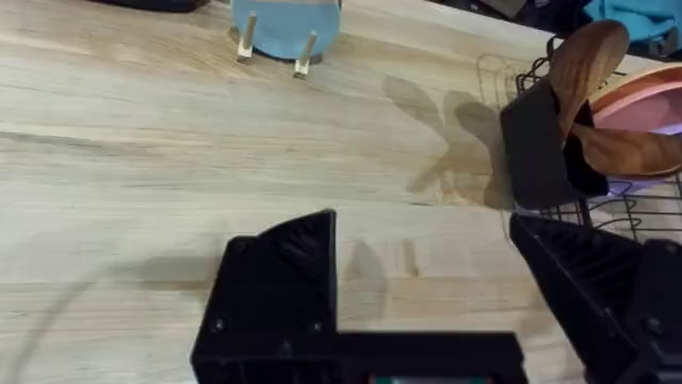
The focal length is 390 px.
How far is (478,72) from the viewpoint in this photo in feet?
1.935

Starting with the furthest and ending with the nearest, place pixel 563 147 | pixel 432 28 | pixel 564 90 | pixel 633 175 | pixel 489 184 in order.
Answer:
pixel 432 28, pixel 489 184, pixel 563 147, pixel 564 90, pixel 633 175

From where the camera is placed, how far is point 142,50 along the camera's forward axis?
425 mm

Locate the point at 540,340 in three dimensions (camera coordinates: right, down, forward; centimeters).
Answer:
(26.5, 18.9, 50.8)

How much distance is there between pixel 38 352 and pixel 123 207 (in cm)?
13.9

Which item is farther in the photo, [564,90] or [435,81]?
[435,81]

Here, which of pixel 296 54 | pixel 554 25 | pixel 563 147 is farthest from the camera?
pixel 554 25

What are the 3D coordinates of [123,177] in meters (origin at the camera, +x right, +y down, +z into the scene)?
(-0.215, -0.018, 0.387)

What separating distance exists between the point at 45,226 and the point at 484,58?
603mm

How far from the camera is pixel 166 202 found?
39.5cm

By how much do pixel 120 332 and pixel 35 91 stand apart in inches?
9.78

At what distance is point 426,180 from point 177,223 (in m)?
0.306

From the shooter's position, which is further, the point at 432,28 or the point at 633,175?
the point at 432,28

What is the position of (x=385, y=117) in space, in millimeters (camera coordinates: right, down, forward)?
(62, -103, 511)

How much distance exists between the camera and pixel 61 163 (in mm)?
372

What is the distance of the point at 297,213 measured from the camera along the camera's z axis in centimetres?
43.8

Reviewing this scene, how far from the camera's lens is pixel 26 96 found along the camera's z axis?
14.80 inches

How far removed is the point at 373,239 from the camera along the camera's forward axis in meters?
0.462

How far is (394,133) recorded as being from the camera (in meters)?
0.510

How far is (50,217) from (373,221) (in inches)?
12.89

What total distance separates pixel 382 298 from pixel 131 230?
0.900 ft

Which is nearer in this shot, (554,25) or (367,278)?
(367,278)

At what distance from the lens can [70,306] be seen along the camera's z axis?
1.138 feet
